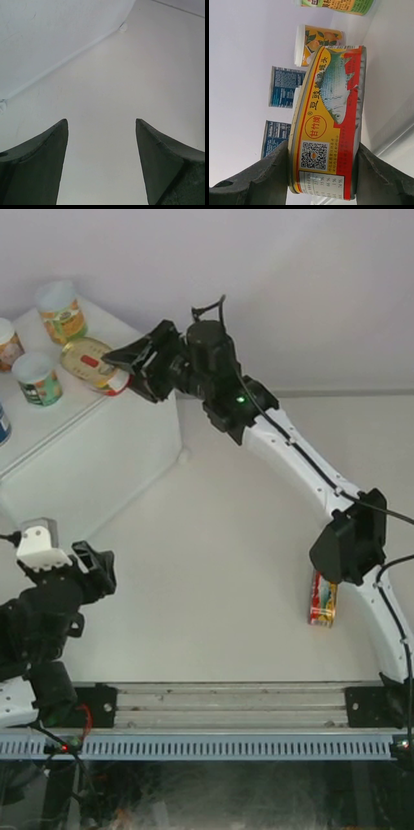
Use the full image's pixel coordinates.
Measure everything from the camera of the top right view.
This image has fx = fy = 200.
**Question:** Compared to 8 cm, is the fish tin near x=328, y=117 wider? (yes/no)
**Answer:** no

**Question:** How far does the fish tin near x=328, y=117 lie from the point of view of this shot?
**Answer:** 13.1 cm

